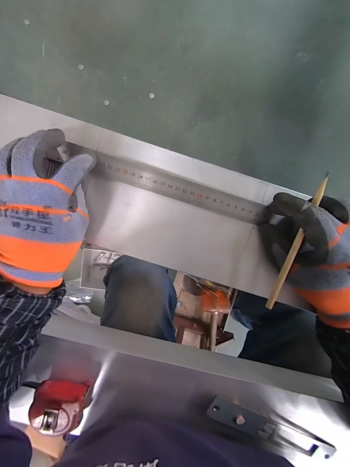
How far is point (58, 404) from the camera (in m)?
0.28
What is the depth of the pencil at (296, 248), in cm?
24.3
